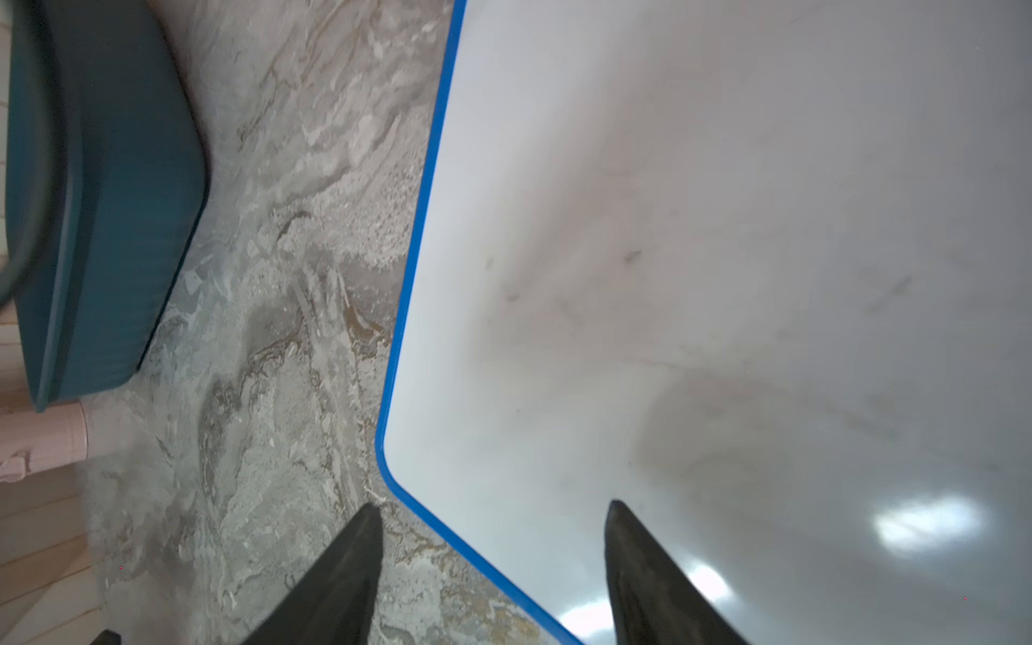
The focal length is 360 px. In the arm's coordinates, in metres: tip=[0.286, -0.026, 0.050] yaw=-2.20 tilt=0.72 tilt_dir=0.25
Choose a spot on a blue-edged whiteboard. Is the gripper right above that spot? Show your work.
Blue-edged whiteboard: at (697, 250)
Spot straight below the gripper: (562, 466)
Error right in the picture ≈ 0.042 m
Error up in the picture ≈ 0.069 m
Picture right, in the arm's axes = (cos(yaw), sin(yaw)) = (cos(-2.20), sin(-2.20)) = (-0.589, -0.808)
Picture up, in the arm's axes = (-sin(yaw), cos(yaw)) = (0.808, -0.589)
Move = error right × picture right + error up × picture up = 0.042 × (-0.589, -0.808) + 0.069 × (0.808, -0.589) = (0.031, -0.075) m
Goal = tip + move = (0.286, -0.026) + (0.031, -0.075) = (0.317, -0.101) m
Distance to move = √(0.031² + (-0.075)²) = 0.081 m
Lined up (within 0.02 m)? 0.081 ≥ 0.02, so no
